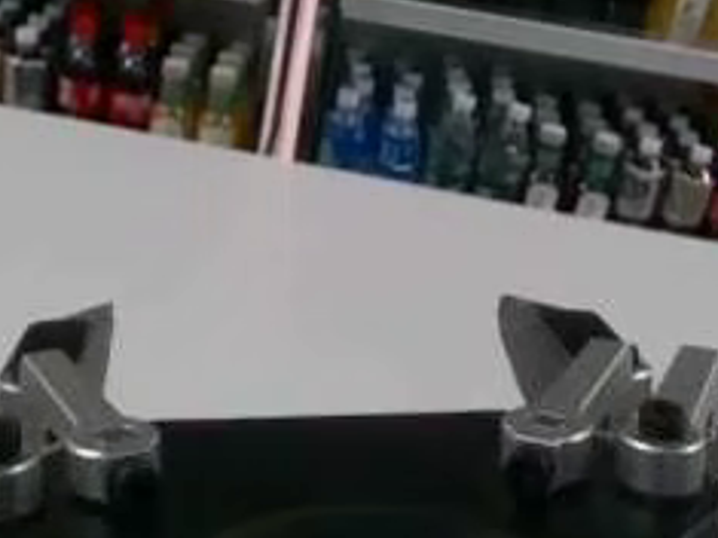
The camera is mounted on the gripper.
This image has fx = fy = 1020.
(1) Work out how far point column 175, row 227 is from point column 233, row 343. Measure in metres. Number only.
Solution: 0.101
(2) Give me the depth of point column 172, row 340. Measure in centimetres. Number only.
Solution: 43.0
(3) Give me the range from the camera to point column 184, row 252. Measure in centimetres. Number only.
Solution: 49.3
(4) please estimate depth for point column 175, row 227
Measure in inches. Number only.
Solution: 20.2
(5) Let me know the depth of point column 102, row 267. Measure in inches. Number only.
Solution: 18.4
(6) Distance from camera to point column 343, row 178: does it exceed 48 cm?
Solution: Yes
